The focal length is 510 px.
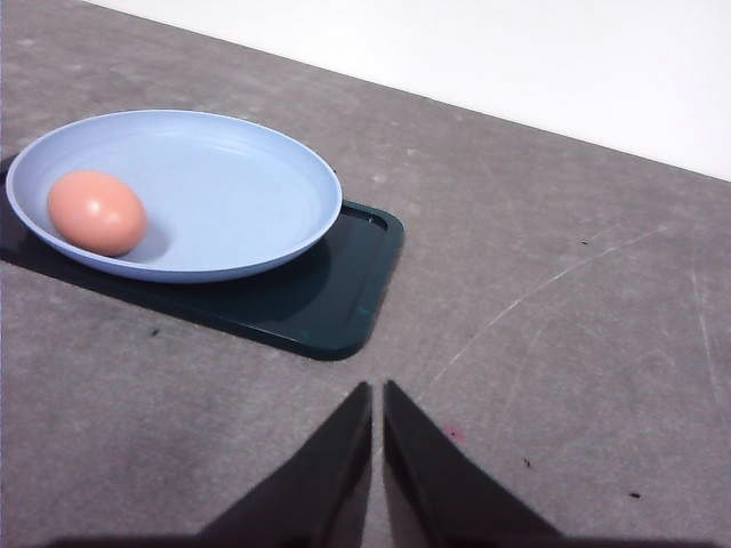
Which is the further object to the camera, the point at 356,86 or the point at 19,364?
the point at 356,86

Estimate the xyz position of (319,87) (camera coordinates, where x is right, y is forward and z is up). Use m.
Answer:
(-0.069, 0.637, 0.228)

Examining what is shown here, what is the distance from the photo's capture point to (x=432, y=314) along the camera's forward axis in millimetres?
327

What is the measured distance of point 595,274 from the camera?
16.19 inches

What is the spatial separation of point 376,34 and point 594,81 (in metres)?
0.278

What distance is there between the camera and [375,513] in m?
0.215

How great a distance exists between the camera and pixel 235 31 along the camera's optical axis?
2.291 ft

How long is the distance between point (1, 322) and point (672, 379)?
14.87 inches

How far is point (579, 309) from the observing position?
1.205 feet

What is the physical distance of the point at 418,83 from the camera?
685mm

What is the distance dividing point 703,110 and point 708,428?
48.4 centimetres

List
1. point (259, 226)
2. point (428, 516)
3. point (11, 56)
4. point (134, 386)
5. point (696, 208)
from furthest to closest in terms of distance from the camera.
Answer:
point (696, 208) > point (11, 56) > point (259, 226) > point (134, 386) > point (428, 516)

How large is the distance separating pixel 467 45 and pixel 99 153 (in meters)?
0.465

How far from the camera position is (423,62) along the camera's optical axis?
2.194ft

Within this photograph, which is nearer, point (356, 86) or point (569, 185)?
point (569, 185)

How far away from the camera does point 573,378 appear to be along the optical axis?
30.8cm

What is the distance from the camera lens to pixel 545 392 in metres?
0.293

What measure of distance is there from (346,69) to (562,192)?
34.0cm

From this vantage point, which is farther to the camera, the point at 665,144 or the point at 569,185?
the point at 665,144

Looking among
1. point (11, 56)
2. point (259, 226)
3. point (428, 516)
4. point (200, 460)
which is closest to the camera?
point (428, 516)

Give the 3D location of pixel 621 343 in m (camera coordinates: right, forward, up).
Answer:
(0.164, 0.346, -0.047)

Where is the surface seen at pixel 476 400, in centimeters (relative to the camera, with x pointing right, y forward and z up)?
(5.4, 27.7, -6.8)

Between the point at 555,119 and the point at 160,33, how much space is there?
524mm
